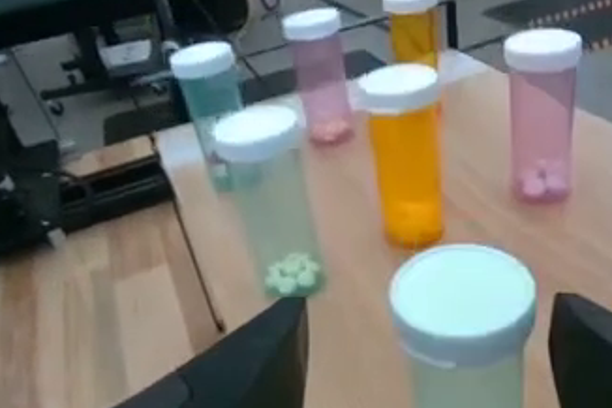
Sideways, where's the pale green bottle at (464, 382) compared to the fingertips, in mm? 5 mm right
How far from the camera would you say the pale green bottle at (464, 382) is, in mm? 104 mm
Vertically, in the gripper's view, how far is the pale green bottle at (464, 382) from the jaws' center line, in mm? 7 mm down
